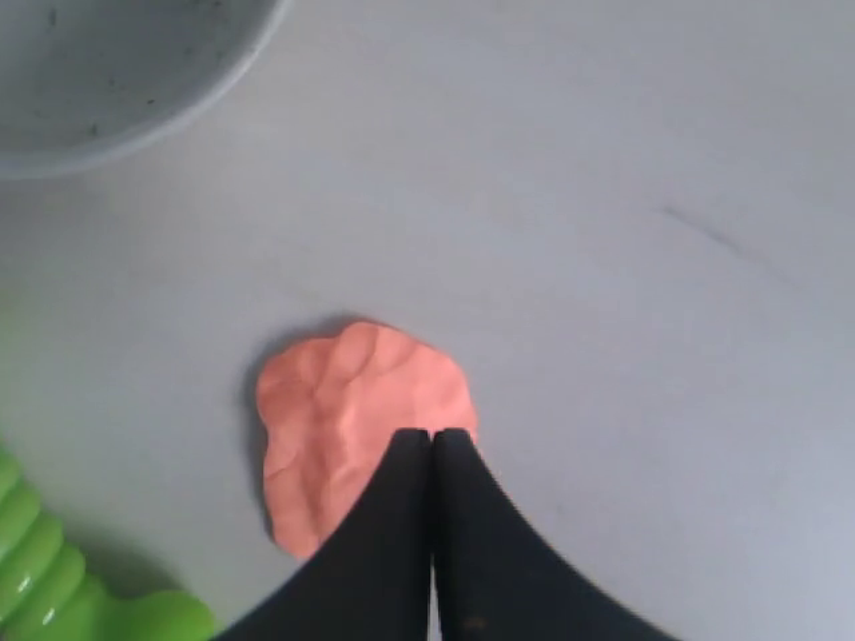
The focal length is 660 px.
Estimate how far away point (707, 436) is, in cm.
20.7
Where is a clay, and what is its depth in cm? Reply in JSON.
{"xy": [337, 394], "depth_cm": 18.5}
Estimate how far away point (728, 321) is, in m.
0.21
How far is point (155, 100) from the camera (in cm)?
17.2
